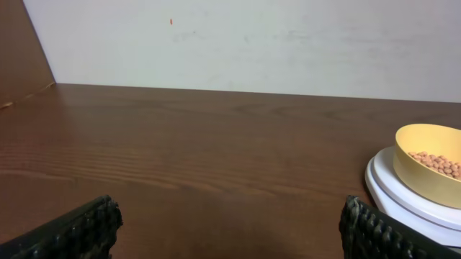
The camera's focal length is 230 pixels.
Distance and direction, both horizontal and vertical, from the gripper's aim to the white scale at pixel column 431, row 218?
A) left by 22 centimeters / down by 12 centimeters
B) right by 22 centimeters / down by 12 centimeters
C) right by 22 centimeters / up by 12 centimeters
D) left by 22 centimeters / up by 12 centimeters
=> B) right by 22 centimeters / down by 12 centimeters
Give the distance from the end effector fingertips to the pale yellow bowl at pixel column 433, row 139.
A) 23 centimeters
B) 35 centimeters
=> B) 35 centimeters
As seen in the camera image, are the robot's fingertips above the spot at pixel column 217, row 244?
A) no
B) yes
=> B) yes
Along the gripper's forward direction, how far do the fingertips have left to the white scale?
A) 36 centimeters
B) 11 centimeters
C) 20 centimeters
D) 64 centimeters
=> B) 11 centimeters
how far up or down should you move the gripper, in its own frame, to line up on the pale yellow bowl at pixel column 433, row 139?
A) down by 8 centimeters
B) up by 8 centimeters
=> A) down by 8 centimeters
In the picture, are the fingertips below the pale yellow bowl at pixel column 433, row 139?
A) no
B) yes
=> B) yes
